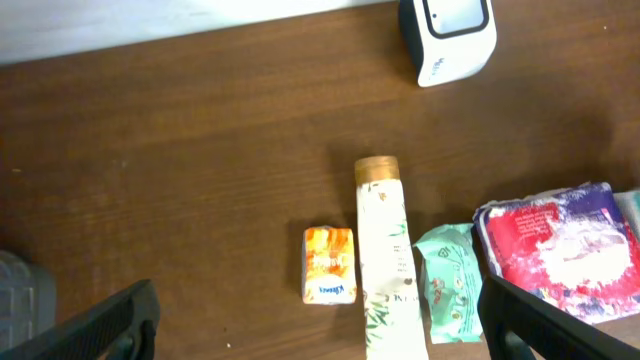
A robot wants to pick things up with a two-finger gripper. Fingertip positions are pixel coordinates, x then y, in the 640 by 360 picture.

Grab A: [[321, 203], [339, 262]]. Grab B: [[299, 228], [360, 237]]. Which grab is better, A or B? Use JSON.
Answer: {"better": "B", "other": "finger_hits_object"}

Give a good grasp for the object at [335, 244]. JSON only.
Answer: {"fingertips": [[294, 263], [362, 264]]}

